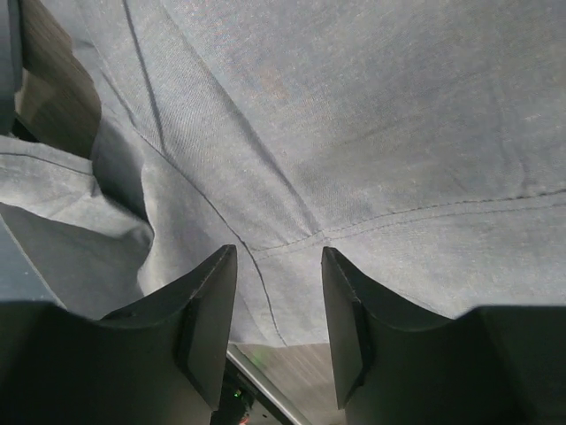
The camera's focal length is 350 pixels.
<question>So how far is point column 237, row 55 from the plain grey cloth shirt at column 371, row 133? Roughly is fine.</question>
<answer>approximately 8 cm</answer>
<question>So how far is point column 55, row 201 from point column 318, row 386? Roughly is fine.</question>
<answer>approximately 27 cm</answer>
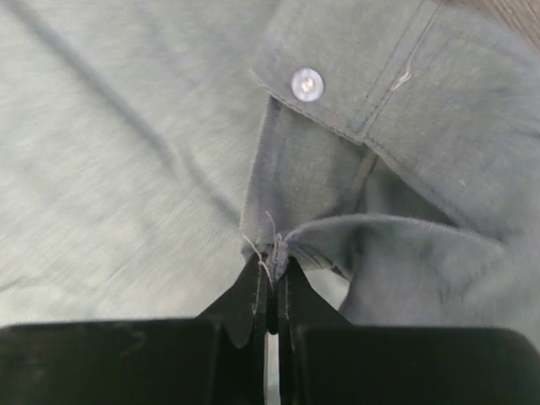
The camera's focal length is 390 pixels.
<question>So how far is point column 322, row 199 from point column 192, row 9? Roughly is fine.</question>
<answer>approximately 9 cm</answer>
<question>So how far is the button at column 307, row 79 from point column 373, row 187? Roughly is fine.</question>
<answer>approximately 5 cm</answer>
